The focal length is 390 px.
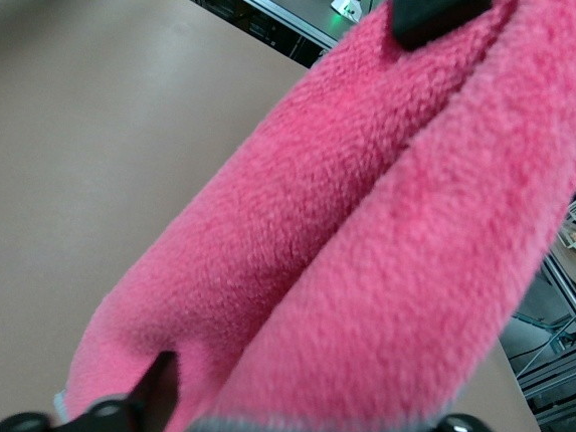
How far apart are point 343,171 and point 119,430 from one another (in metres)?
0.089

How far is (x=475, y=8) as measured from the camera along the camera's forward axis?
87mm

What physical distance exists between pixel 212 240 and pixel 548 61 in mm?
96

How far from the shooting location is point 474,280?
0.082m

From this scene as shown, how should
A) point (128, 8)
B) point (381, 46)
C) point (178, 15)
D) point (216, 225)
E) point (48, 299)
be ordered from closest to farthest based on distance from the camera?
point (381, 46) → point (216, 225) → point (48, 299) → point (128, 8) → point (178, 15)

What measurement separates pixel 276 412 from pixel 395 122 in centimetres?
7.4

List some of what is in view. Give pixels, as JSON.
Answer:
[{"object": "towel", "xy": [359, 227]}]

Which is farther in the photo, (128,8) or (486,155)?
(128,8)

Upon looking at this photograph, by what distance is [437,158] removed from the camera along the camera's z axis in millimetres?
86

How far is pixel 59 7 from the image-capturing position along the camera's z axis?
2.736ft

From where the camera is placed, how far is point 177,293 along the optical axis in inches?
5.19

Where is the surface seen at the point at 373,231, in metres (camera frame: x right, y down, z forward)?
(0.020, 0.004, 0.090)

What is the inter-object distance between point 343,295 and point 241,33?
1331mm

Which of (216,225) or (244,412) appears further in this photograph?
(216,225)

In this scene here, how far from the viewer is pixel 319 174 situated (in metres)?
0.104

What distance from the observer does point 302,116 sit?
0.111 m

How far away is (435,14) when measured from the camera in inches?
3.51

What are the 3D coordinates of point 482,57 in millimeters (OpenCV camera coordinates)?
(43, -35, 87)
